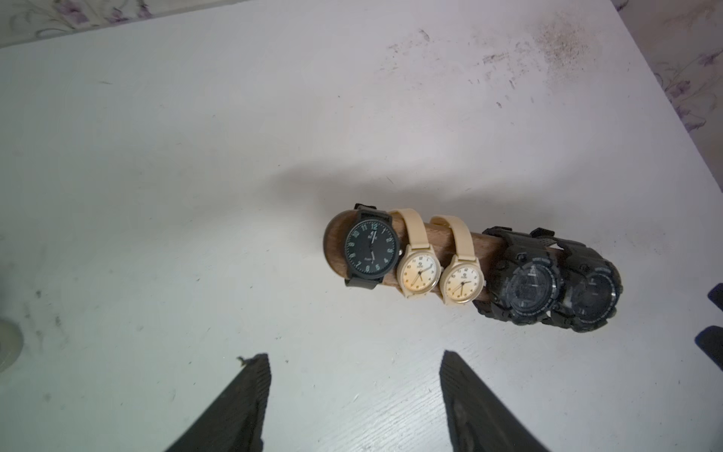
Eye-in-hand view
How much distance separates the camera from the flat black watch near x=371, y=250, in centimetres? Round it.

The flat black watch near x=371, y=250 sits about 18 cm away.

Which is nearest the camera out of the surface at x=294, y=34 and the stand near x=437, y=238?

The stand near x=437, y=238, it seems.

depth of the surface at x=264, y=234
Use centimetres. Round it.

The depth is 25 cm.

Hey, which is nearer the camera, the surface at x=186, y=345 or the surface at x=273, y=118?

Going with the surface at x=186, y=345.

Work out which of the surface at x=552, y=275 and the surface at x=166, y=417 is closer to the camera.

The surface at x=552, y=275 sits closer.

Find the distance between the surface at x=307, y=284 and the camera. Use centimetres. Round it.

Maybe 25 cm.

